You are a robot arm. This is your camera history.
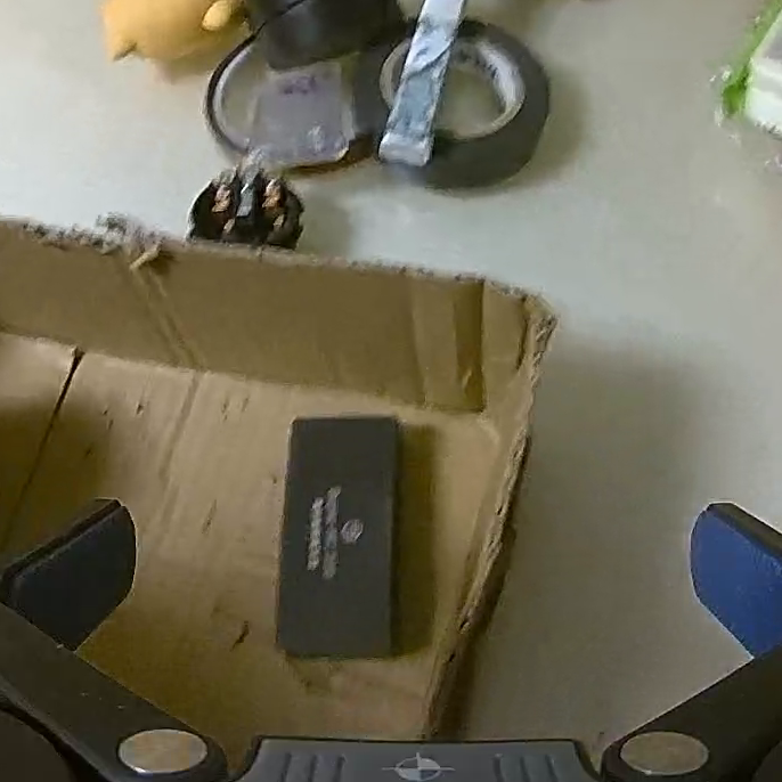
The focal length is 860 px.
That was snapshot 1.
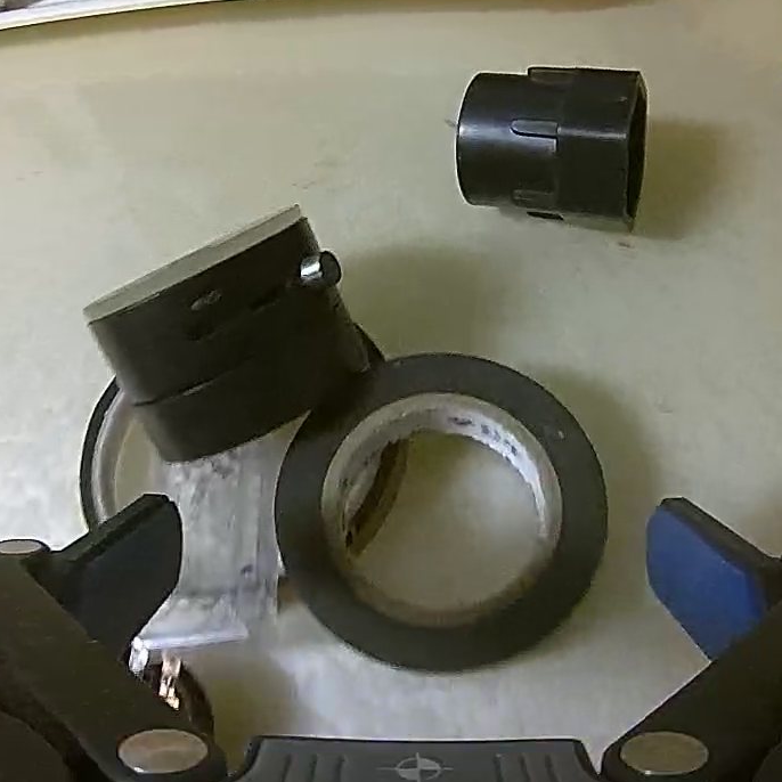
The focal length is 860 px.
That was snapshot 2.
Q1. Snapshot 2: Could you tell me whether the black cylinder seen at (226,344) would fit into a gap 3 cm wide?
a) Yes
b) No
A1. b

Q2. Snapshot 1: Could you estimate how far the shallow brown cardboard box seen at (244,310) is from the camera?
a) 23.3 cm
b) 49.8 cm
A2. a

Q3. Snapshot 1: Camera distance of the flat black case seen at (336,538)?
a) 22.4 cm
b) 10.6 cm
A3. a

